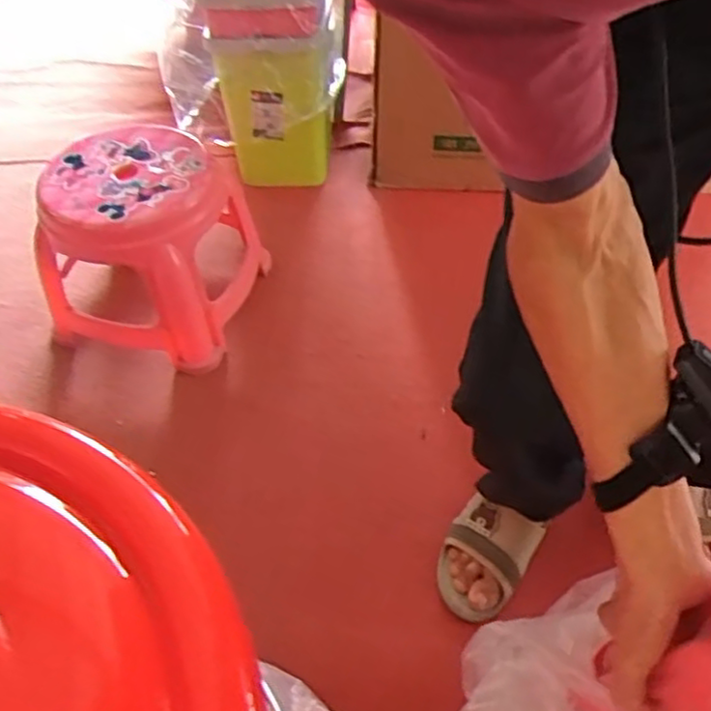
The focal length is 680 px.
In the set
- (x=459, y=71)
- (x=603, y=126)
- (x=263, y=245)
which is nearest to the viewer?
(x=459, y=71)

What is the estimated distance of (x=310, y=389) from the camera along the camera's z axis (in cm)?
104.0

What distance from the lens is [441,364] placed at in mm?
1097

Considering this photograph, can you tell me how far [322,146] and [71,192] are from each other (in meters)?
0.580

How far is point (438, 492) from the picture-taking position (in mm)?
957

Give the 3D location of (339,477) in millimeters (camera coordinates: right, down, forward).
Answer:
(-23, 173, 955)

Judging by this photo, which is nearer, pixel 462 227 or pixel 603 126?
pixel 603 126

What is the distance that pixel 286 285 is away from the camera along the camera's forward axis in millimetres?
1179

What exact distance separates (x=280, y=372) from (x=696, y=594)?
706mm

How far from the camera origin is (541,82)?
0.294 m

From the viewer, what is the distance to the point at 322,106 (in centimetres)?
125.3

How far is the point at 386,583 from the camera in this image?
0.872 meters

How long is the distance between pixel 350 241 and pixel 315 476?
0.515m

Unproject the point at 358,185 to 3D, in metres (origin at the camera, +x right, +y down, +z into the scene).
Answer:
(0.007, -0.348, 1.385)

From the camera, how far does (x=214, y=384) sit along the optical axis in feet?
3.446

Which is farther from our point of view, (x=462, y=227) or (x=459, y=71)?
(x=462, y=227)

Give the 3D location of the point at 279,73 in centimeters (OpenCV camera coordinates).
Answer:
(-13.1, -48.8, 117.1)

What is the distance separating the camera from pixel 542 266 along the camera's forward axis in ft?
1.362

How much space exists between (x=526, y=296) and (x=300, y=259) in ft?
2.776

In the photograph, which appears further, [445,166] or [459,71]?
[445,166]

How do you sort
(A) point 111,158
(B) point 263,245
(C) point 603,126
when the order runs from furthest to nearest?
(B) point 263,245 → (A) point 111,158 → (C) point 603,126

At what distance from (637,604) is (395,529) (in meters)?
0.482

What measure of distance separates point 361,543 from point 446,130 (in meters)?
0.793
